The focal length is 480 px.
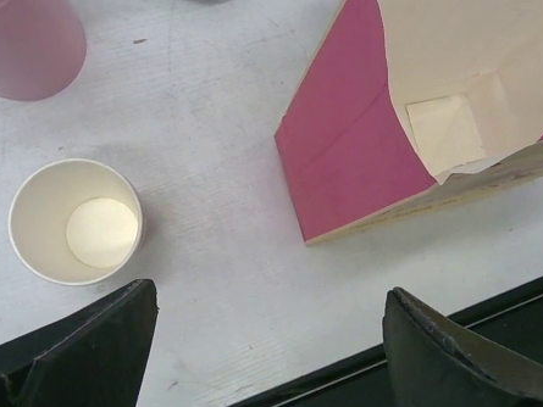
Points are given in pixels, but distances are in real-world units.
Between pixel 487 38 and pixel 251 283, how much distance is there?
282 mm

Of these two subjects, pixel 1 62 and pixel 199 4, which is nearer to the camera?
pixel 1 62

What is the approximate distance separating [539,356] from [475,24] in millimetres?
331

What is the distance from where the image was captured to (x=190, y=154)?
44.9 centimetres

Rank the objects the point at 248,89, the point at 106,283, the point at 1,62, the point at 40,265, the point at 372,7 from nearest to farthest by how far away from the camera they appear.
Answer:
the point at 372,7
the point at 40,265
the point at 1,62
the point at 106,283
the point at 248,89

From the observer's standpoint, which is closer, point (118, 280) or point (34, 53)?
point (34, 53)

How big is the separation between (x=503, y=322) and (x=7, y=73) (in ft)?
1.630

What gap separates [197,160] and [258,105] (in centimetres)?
7.9

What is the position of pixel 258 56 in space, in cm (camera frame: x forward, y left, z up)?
(47.2, 1.3, 14.1)

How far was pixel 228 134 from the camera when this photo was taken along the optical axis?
1.498 feet

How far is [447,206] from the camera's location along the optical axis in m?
0.473

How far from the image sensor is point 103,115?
44.4cm

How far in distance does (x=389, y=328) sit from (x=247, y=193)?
1.056 feet

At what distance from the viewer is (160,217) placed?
437 mm

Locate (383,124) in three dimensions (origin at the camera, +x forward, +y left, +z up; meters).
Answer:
(0.215, -0.050, 0.035)

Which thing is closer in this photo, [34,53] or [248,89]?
[34,53]

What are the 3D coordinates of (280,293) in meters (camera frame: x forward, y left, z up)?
(0.441, -0.008, -0.083)

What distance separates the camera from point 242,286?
43.8 centimetres

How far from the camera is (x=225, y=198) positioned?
1.468 feet

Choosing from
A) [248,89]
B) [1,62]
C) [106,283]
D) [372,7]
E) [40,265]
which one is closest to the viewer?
[372,7]

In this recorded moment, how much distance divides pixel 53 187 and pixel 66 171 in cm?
2.1

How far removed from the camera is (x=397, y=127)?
202 mm

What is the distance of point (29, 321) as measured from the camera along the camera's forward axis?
0.408 meters
